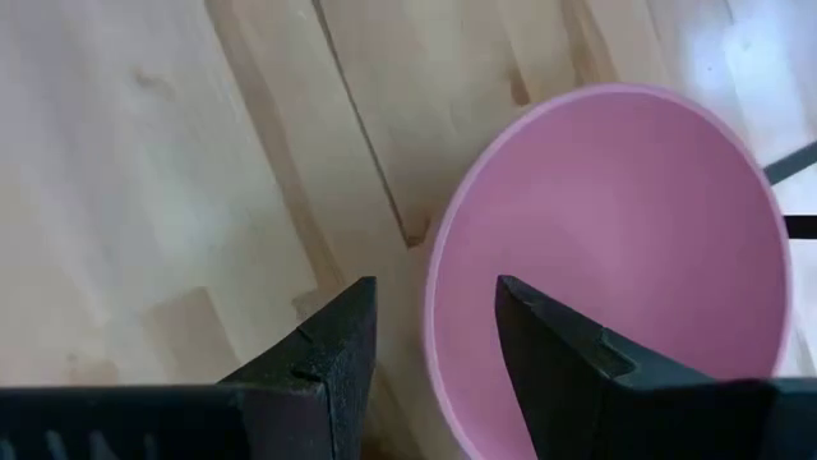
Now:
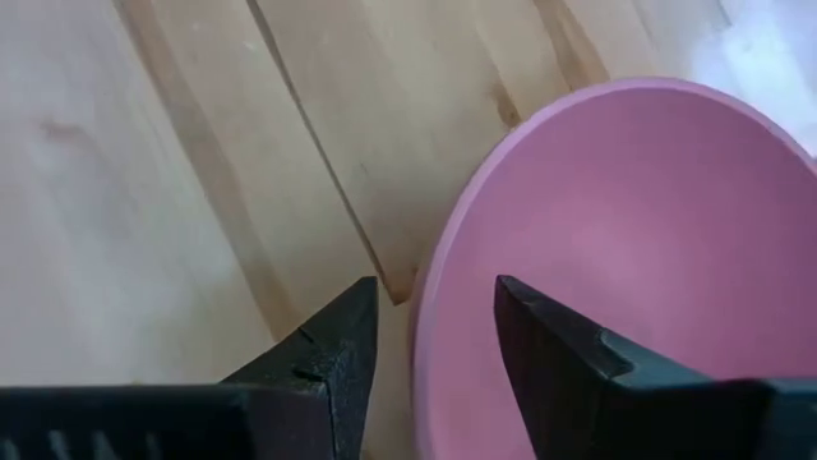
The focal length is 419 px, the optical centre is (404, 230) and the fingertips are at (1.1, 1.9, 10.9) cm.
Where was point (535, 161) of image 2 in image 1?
[536, 145]
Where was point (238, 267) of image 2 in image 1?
[282, 202]
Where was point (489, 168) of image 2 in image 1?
[493, 149]
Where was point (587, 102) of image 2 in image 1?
[583, 100]
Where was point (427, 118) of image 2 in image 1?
[448, 93]
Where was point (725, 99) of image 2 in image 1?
[701, 111]
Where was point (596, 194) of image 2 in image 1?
[584, 176]
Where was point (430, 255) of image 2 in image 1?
[439, 220]
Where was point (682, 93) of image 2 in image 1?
[665, 102]
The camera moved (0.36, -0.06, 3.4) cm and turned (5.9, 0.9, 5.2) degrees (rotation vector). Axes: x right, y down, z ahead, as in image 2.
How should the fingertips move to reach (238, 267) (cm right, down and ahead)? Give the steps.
Same point in image 1: (282, 202)
Lens distortion: small
With the camera's turn undone = (282, 202) rotated by (-5.9, -0.9, -5.2) degrees = (275, 257)
Disparity in x = 275 - 238 = 37 px
Pixels from centre = 275 - 404 = -129 px
Depth = (focal length * move right - pixels from centre * move ahead) / disparity = (419 * 0.36 - (-129) * 3.4) / 37 = (150.84 - (-438.6)) / 37 = 589.44 / 37 = 15.9 cm
Right of the camera = (x - centre x) * depth / focal length = (238 - 404) * 15.9 / 419 = -6.3 cm
Down from the camera = (y - centre y) * depth / focal length = (267 - 230) * 15.9 / 419 = 1.4 cm
Offset = (right, down, depth) - fingertips = (-6.3, 1.4, 15.9) - (1.1, 1.9, 10.9) = (-7.4, -0.5, 5.0) cm
Between the fingers? no
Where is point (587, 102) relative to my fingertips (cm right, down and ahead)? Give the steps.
Same point in image 1: (583, 100)
Lens distortion: small
With the camera's turn undone = (583, 100) rotated by (-5.9, -0.9, -5.2) degrees = (560, 132)
Disparity in y = 132 - 102 = 30 px
Pixels from centre = 132 - 230 = -98 px
Depth = (focal length * move down - pixels from centre * move ahead) / disparity = (419 * (-0.06) - (-98) * 3.4) / 30 = (-25.14 - (-333.2)) / 30 = 308.06 / 30 = 10.3 cm
Right of the camera = (x - centre x) * depth / focal length = (587 - 404) * 10.3 / 419 = 4.5 cm
Down from the camera = (y - centre y) * depth / focal length = (102 - 230) * 10.3 / 419 = -3.1 cm
Offset = (right, down, depth) - fingertips = (4.5, -3.1, 10.3) - (1.1, 1.9, 10.9) = (3.4, -5.0, -0.6) cm
Between the fingers? no
